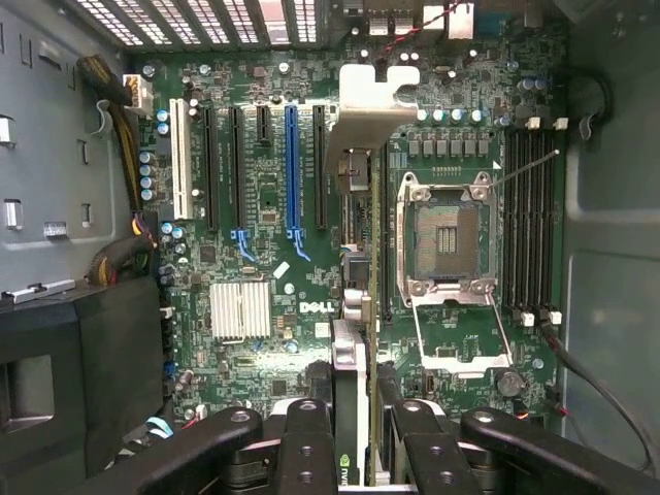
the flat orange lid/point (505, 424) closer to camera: not found
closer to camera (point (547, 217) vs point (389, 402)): point (389, 402)
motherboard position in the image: (259, 237)
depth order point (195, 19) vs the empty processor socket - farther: the empty processor socket
